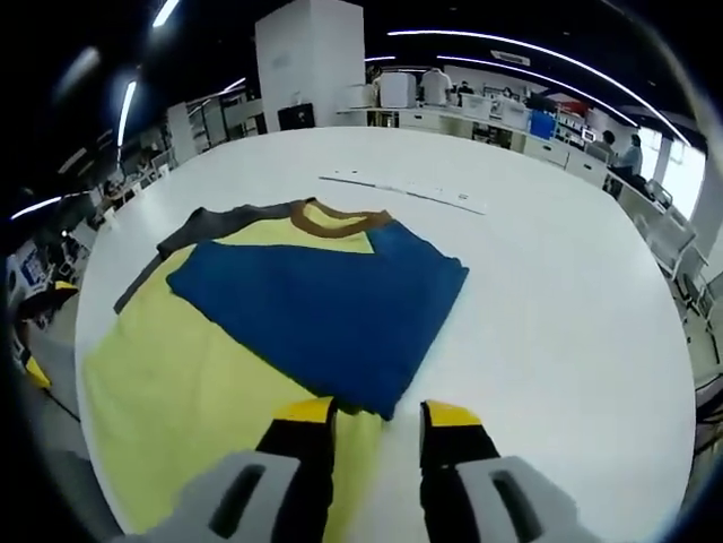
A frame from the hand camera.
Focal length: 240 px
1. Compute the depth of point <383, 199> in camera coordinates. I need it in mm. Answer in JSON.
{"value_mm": 318}
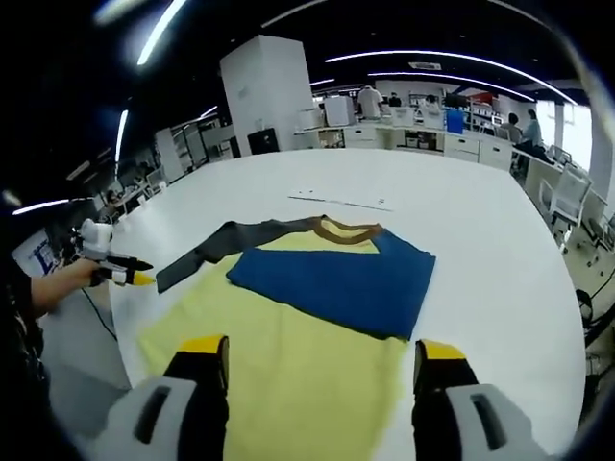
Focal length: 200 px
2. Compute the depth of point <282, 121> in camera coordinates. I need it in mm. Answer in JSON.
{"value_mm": 2557}
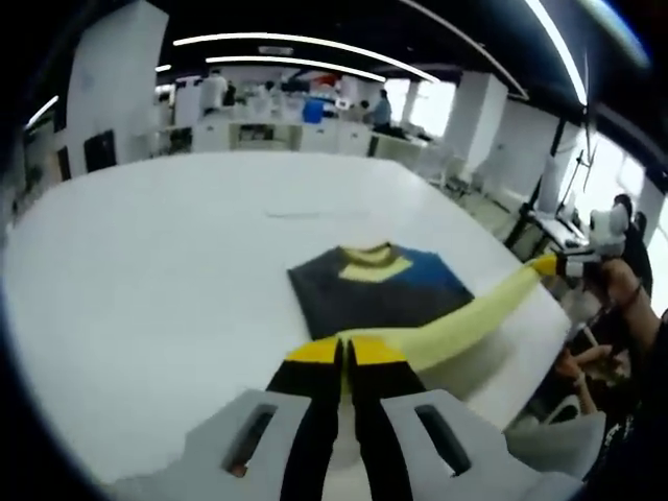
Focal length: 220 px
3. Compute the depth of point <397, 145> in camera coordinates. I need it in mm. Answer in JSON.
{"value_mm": 2823}
